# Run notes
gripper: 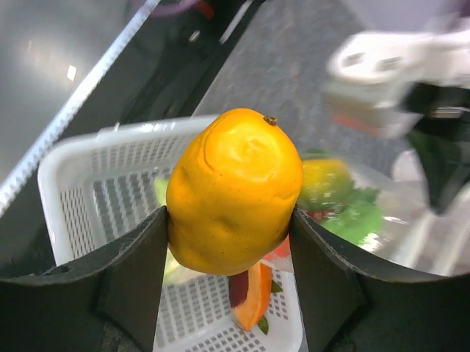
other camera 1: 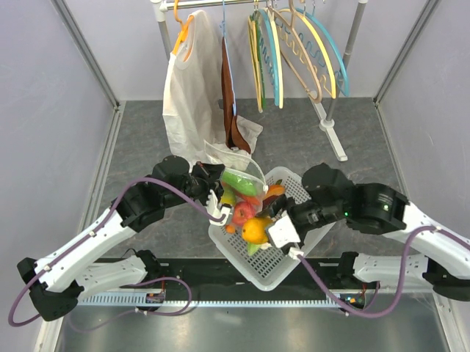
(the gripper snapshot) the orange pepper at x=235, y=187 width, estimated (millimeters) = 60
